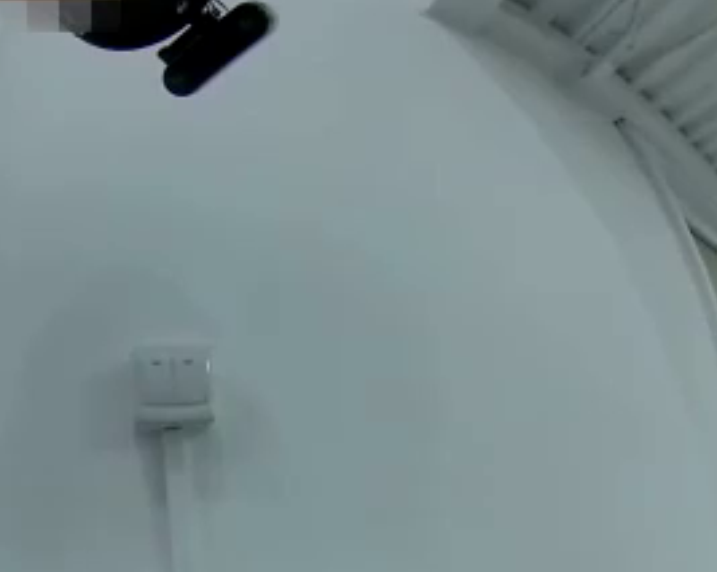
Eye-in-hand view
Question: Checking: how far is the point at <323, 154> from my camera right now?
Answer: 70.7 centimetres

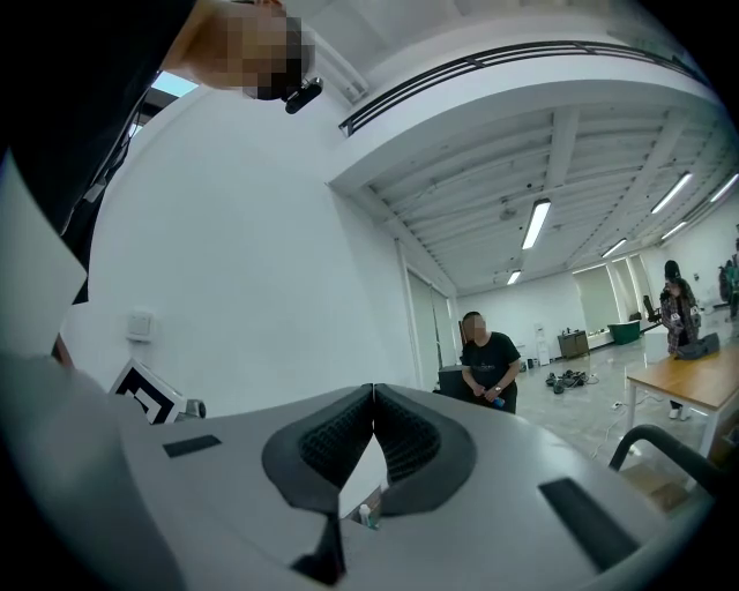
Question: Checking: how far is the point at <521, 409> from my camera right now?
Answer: 214.5 centimetres

